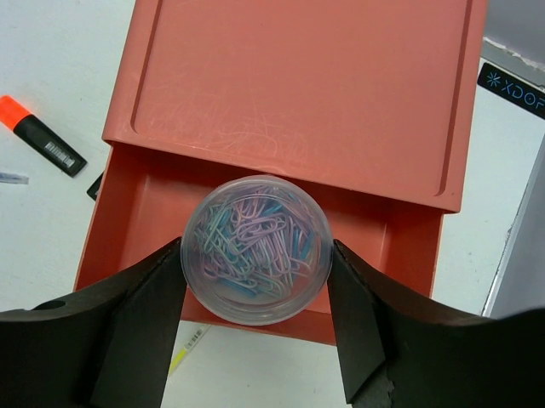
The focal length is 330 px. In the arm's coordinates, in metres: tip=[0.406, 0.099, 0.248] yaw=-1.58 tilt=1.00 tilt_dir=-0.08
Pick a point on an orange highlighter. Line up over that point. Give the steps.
Orange highlighter: pixel (20, 121)
Spot straight below the gripper: (258, 246)
Gap right in the picture ~ -0.236 m
Gap up in the picture ~ 0.127 m
Picture right, in the arm's axes = (cos(yaw), sin(yaw)) = (cos(-1.58), sin(-1.58)) = (-0.009, -1.000)
Picture up, in the arm's axes = (-sin(yaw), cos(yaw)) = (1.000, -0.009)
Move = gap right * picture right + gap up * picture up = -0.236 * (-0.009, -1.000) + 0.127 * (1.000, -0.009) = (0.129, 0.235) m
Target = tip + move = (0.406, 0.099) + (0.129, 0.235) = (0.535, 0.334) m
Distance to move = sqrt(0.129**2 + 0.235**2) = 0.268 m
Lined up before the move (within 0.02 m)? 0.268 >= 0.02, so no
